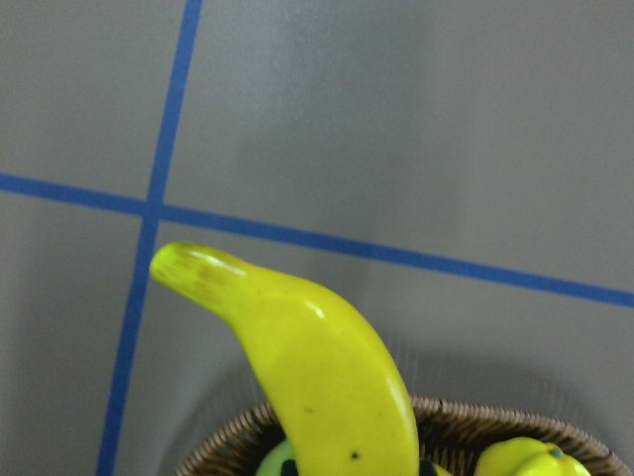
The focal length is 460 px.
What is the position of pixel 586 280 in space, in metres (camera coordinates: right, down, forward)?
(0.186, 0.030, 0.315)

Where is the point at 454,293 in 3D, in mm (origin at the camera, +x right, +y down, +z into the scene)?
(91, 38, 303)

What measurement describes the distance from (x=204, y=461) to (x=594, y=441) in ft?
0.719

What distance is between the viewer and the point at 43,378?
271 millimetres

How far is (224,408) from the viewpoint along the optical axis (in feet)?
0.924

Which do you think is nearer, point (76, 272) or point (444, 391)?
point (76, 272)

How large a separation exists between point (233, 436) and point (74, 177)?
18.0 cm

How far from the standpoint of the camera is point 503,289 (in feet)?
1.008

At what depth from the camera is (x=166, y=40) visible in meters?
0.290

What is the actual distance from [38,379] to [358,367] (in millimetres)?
230

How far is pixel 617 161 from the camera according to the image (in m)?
0.322

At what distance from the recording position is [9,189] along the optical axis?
275 millimetres

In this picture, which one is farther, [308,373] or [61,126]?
[61,126]

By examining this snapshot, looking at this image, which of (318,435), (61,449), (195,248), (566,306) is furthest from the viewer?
(566,306)

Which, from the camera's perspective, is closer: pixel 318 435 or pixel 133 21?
pixel 318 435

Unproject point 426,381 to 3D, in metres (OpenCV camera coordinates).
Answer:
(0.071, 0.094, 0.297)

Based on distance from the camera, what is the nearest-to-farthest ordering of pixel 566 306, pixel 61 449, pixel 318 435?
pixel 318 435 < pixel 61 449 < pixel 566 306

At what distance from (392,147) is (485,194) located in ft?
0.234

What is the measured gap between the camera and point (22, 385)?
0.885 ft

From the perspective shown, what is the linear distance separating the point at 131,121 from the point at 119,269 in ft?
0.302

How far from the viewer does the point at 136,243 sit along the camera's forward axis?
28.2cm

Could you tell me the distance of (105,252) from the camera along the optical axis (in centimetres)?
27.9

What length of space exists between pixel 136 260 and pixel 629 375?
33.8cm
